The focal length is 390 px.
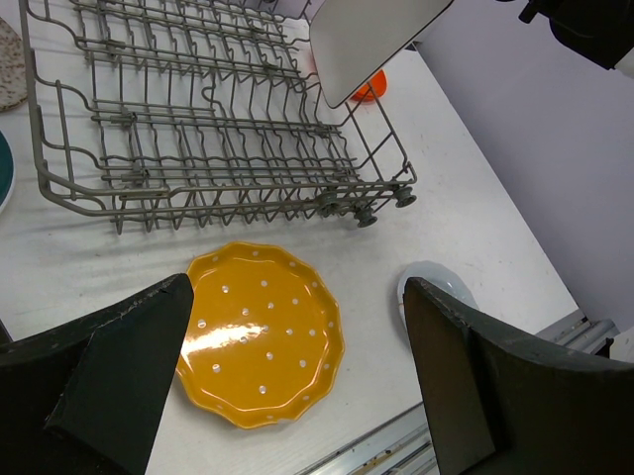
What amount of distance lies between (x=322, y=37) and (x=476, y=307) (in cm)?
47.7

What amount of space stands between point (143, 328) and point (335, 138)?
1.844 feet

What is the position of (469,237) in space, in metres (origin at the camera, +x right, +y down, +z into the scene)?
(0.277, -0.007, 0.673)

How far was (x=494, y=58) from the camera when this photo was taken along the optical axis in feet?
2.71

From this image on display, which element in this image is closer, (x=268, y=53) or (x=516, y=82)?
(x=268, y=53)

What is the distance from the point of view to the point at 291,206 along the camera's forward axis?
1.616 feet

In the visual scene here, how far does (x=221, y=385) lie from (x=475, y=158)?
0.69 m

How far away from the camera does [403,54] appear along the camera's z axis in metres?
0.87

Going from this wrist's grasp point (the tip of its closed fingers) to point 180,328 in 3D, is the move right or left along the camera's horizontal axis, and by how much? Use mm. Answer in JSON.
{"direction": "left", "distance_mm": 41}

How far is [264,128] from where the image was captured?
0.56m

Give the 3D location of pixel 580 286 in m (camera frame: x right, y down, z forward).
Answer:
(0.537, 0.090, 0.764)

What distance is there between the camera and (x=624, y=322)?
2.345 ft

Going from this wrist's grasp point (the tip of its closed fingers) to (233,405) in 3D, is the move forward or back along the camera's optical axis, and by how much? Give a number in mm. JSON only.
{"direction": "forward", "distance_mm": 222}

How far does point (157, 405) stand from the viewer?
118mm

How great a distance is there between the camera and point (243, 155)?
0.53m

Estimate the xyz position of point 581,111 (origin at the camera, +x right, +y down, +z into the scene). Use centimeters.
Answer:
(50.5, -24.2, 71.4)

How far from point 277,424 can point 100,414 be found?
337 millimetres

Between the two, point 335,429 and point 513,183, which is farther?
point 513,183

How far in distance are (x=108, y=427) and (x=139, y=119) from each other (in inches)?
18.14

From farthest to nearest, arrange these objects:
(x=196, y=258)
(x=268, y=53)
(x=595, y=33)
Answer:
(x=268, y=53), (x=196, y=258), (x=595, y=33)

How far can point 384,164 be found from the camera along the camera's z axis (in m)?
0.66

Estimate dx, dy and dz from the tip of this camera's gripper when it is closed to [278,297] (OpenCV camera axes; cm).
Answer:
(-3.0, 4.8, 29.6)

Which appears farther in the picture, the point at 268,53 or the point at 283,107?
the point at 268,53

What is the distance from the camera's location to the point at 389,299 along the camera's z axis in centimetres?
53.0

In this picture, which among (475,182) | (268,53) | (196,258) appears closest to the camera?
(196,258)

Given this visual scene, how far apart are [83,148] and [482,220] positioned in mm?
643

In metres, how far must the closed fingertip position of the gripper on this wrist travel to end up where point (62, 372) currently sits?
0.09
